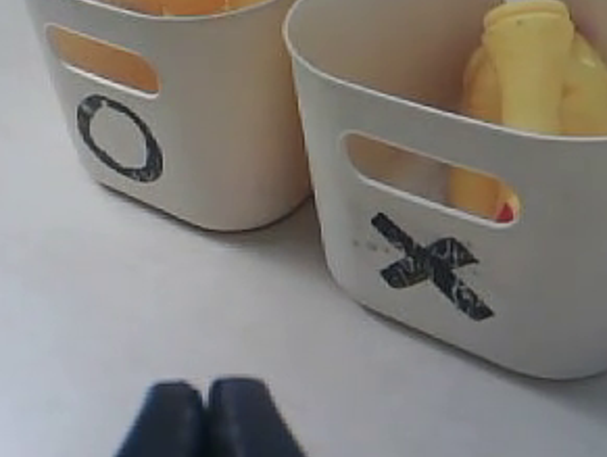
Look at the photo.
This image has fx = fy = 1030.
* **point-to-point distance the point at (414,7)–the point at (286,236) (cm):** 13.8
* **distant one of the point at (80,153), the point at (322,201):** point at (80,153)
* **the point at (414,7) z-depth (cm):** 54.3
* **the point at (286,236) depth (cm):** 55.0
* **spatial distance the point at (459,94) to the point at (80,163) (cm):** 22.8
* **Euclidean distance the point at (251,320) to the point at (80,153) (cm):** 15.4
